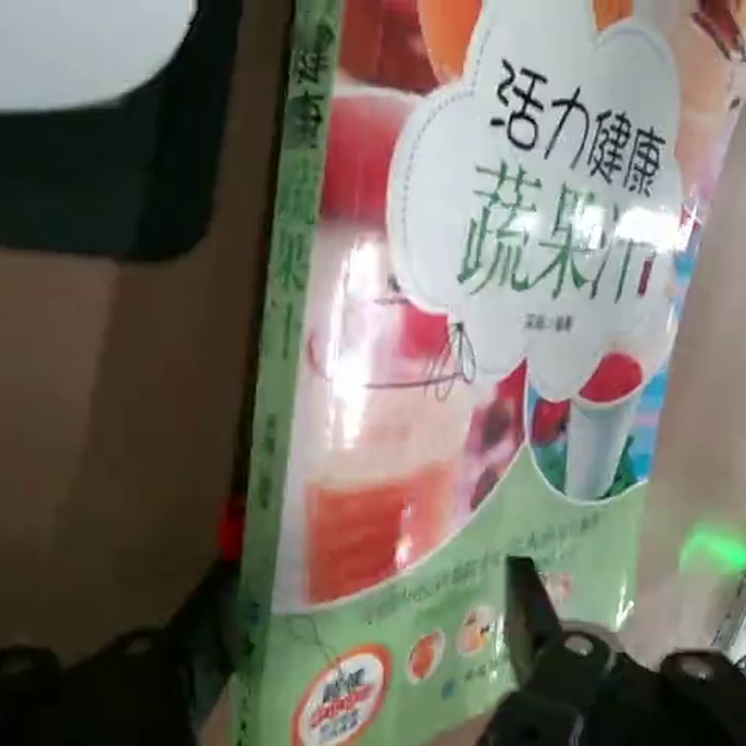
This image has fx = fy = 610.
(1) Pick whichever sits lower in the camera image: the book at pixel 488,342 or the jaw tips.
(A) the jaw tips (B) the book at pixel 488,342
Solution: (A) the jaw tips
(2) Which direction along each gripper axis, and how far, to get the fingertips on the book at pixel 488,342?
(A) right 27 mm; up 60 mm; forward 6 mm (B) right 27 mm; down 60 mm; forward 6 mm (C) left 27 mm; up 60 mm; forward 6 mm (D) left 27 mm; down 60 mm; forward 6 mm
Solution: (A) right 27 mm; up 60 mm; forward 6 mm
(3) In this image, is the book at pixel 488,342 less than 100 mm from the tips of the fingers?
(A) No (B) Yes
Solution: (B) Yes
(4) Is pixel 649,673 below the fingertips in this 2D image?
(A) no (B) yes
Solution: (B) yes
